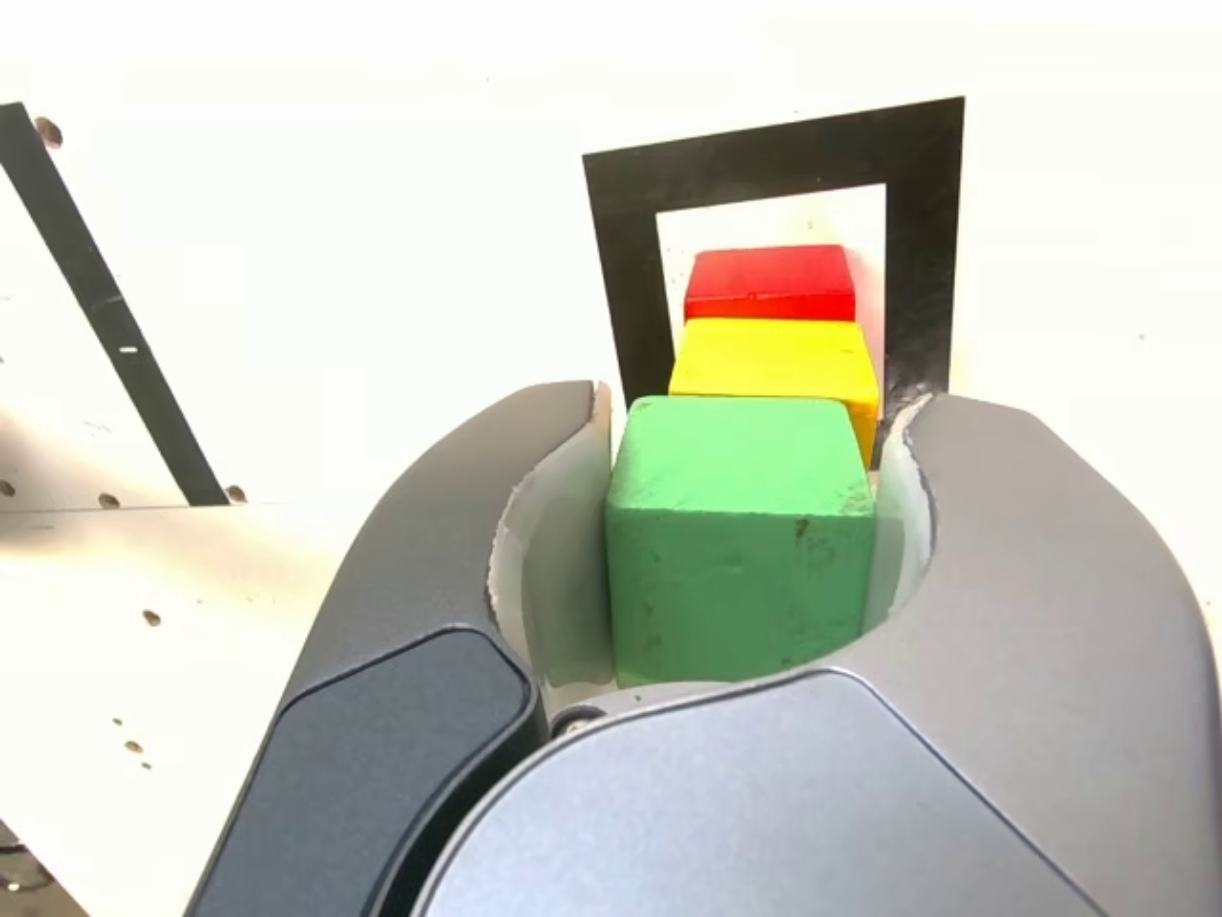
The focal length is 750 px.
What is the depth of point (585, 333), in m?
0.232
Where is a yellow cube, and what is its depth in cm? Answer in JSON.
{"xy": [776, 360], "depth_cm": 15.8}
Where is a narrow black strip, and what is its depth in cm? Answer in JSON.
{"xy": [96, 304], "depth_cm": 26.2}
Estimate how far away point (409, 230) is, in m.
0.226
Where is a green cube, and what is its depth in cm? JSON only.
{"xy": [739, 545], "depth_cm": 10.7}
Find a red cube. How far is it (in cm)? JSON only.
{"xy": [772, 285], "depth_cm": 18.1}
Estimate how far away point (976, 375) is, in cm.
21.5
